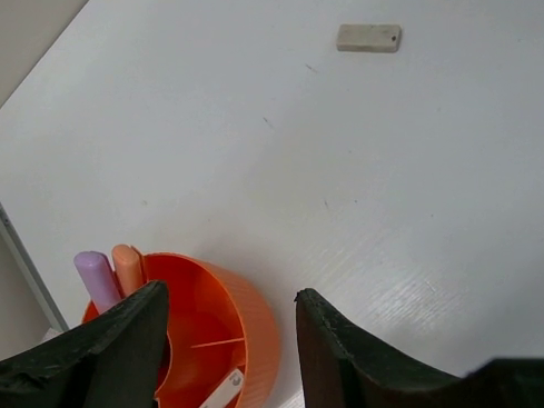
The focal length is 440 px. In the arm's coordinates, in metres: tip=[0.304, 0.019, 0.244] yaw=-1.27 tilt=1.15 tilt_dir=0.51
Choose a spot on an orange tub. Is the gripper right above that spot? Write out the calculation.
Orange tub: pixel (264, 332)
Going straight down, the gripper lands at: (355, 325)
Gap right in the picture ≈ -0.058 m
Gap up in the picture ≈ -0.007 m
Picture right, in the arm's axes = (cos(yaw), sin(yaw)) = (cos(-1.27), sin(-1.27)) = (0.296, -0.955)
Picture up, in the arm's axes = (-sin(yaw), cos(yaw)) = (0.955, 0.296)
Move = gap right × picture right + gap up × picture up = -0.058 × (0.296, -0.955) + (-0.007) × (0.955, 0.296) = (-0.024, 0.053) m
Target = tip + move = (0.304, 0.019) + (-0.024, 0.053) = (0.280, 0.072) m
Distance to move = √((-0.024)² + 0.053²) = 0.058 m
Lined up (within 0.02 m)? 0.058 ≥ 0.02, so no
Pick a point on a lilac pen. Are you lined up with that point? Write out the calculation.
Lilac pen: pixel (94, 280)
Going straight down, the gripper lands at: (355, 325)
Gap right in the picture ≈ -0.161 m
Gap up in the picture ≈ 0.028 m
Picture right, in the arm's axes = (cos(yaw), sin(yaw)) = (cos(-1.27), sin(-1.27)) = (0.296, -0.955)
Picture up, in the arm's axes = (-sin(yaw), cos(yaw)) = (0.955, 0.296)
Move = gap right × picture right + gap up × picture up = -0.161 × (0.296, -0.955) + 0.028 × (0.955, 0.296) = (-0.021, 0.162) m
Target = tip + move = (0.304, 0.019) + (-0.021, 0.162) = (0.283, 0.181) m
Distance to move = √((-0.021)² + 0.162²) = 0.163 m
Lined up (within 0.02 m)? 0.163 ≥ 0.02, so no
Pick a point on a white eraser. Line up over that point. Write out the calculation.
White eraser: pixel (369, 38)
Going straight down, the gripper lands at: (355, 325)
Gap right in the picture ≈ 0.026 m
Gap up in the picture ≈ 0.250 m
Picture right, in the arm's axes = (cos(yaw), sin(yaw)) = (cos(-1.27), sin(-1.27)) = (0.296, -0.955)
Picture up, in the arm's axes = (-sin(yaw), cos(yaw)) = (0.955, 0.296)
Move = gap right × picture right + gap up × picture up = 0.026 × (0.296, -0.955) + 0.250 × (0.955, 0.296) = (0.246, 0.049) m
Target = tip + move = (0.304, 0.019) + (0.246, 0.049) = (0.550, 0.068) m
Distance to move = √(0.246² + 0.049²) = 0.251 m
Lined up before the move (within 0.02 m)? 0.251 ≥ 0.02, so no
